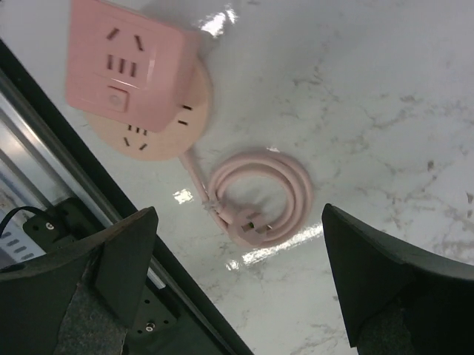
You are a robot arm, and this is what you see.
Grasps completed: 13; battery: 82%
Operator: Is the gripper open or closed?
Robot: It is open
Operator: How far is the pink socket at <127, 66> in front of your fingers, counting only the direction they point in metres? Roughly is fine.
Robot: Around 0.07 meters forward.
Operator: Before grasping the pink socket at <127, 66>, should you move the gripper right? Reply YES or NO.
Robot: NO
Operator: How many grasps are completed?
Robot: 13 grasps
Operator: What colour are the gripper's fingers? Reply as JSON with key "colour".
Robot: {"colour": "black"}
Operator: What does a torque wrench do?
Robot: It tightens a bolt or nut to a set torque.
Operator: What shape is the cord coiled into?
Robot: A ring
